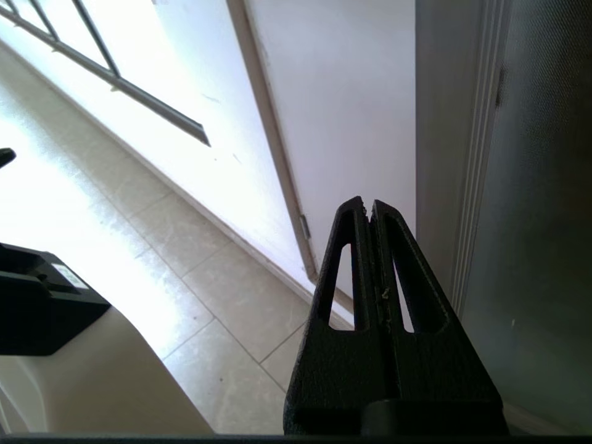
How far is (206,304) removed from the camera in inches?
66.16

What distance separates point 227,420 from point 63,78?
273.8cm

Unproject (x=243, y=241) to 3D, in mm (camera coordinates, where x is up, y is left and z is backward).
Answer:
(-81, 226, -1781)

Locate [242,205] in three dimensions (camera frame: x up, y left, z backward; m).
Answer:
(0.064, 0.199, -1.532)

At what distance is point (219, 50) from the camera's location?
961mm

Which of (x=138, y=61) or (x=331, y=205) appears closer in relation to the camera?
(x=331, y=205)

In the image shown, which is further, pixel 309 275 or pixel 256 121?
pixel 309 275

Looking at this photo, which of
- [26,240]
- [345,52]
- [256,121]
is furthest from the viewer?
[26,240]

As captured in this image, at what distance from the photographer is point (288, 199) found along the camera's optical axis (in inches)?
46.78

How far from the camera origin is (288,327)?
151.7 cm

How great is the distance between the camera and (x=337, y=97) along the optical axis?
0.78 metres

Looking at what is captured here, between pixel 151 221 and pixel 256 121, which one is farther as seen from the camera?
pixel 151 221

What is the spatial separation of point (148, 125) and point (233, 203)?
665mm

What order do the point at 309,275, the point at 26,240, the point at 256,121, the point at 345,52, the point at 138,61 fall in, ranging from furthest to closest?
the point at 26,240 > the point at 138,61 > the point at 309,275 > the point at 256,121 > the point at 345,52

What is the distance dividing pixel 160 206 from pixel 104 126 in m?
1.07

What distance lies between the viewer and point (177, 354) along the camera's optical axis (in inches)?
60.89

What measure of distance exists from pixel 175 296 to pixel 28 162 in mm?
1785

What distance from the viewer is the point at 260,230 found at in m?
1.53

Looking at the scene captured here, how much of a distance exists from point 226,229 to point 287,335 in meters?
0.62

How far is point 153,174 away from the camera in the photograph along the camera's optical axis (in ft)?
8.00

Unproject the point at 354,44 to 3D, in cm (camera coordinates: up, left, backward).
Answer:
(29.6, -9.7, -65.9)

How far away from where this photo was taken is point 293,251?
1.39 meters

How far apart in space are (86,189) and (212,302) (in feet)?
4.21
